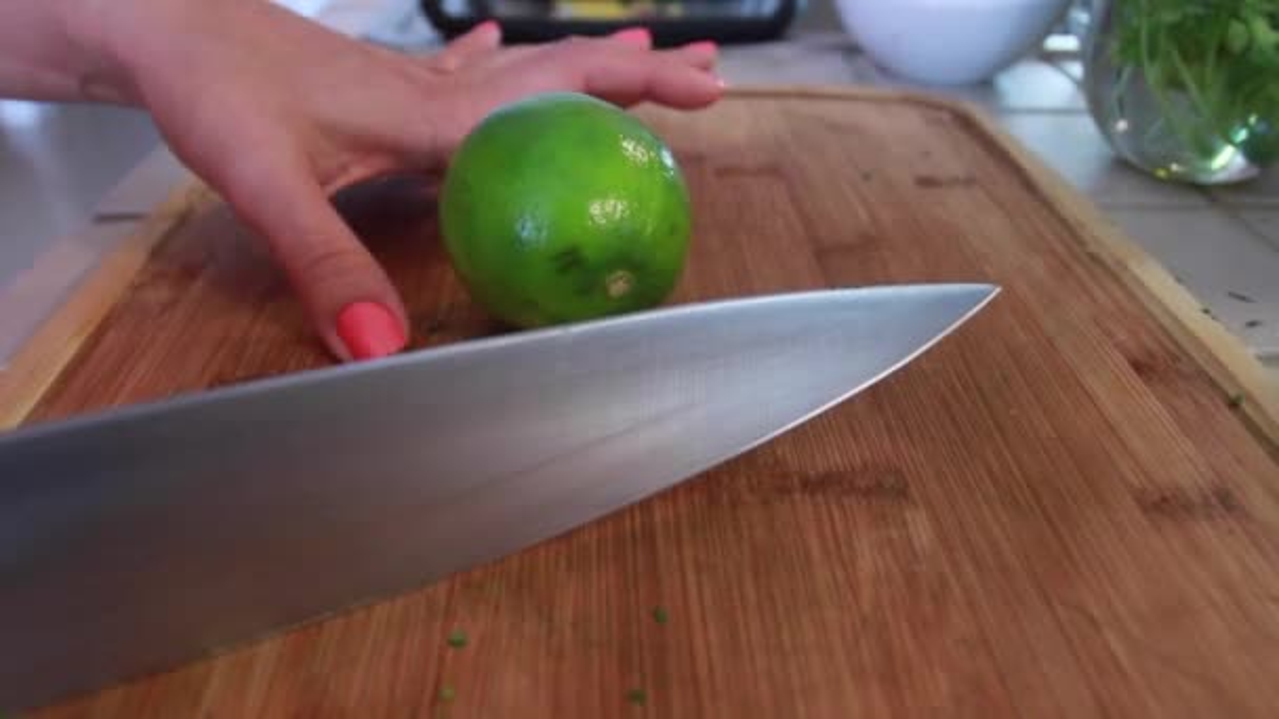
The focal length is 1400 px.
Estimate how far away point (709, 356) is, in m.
0.299
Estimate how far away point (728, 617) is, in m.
0.266
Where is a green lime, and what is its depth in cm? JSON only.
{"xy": [564, 213], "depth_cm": 29.8}
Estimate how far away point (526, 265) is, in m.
0.304
